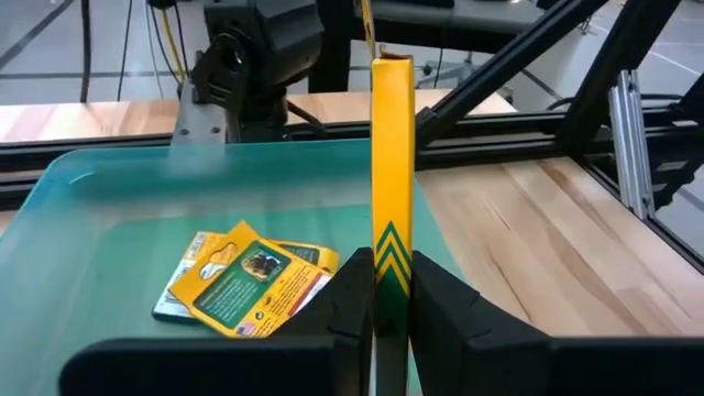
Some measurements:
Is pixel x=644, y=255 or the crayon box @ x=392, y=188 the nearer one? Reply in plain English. Between the crayon box @ x=392, y=188 and pixel x=644, y=255, the nearer to the camera turns out to be the crayon box @ x=392, y=188.
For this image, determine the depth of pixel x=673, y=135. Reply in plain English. The camera's distance to pixel x=673, y=135 comes out to 44.3cm.
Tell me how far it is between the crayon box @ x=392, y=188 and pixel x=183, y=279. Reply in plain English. A straight line from the crayon box @ x=392, y=188 to pixel x=183, y=279 would be 19.7cm long.
